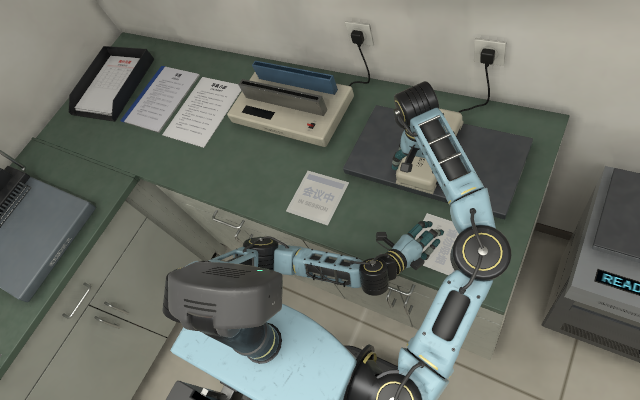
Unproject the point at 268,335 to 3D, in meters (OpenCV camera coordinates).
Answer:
(-0.082, 0.215, 0.733)

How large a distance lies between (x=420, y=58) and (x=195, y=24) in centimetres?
93.7

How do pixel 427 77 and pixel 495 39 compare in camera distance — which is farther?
pixel 427 77

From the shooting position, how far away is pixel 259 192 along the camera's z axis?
150.1cm

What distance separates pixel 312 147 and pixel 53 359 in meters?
1.17

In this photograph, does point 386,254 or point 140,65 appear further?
point 140,65

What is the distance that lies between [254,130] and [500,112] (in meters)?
0.82

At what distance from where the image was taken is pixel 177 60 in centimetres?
194.4

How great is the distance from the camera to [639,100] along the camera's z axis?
3.922ft

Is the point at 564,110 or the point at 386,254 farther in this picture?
the point at 564,110

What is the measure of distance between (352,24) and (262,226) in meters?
0.70

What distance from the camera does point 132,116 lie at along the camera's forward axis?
6.023 ft

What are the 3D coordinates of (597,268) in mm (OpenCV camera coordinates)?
(732, 181, 1217)

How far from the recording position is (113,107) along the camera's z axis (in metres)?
1.84

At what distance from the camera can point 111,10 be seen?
6.682 feet

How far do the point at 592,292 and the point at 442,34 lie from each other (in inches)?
31.51

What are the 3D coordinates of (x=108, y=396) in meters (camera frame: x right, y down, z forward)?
(-0.875, 0.813, 1.907)

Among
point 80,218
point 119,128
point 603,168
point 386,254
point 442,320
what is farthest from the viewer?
point 119,128

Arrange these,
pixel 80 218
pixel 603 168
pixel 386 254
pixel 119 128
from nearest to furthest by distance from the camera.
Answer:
pixel 386 254
pixel 603 168
pixel 80 218
pixel 119 128

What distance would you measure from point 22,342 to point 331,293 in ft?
3.76

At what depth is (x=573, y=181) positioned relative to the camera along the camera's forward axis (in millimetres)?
1604

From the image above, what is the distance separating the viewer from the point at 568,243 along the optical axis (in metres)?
1.78

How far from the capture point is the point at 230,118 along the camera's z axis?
1654mm
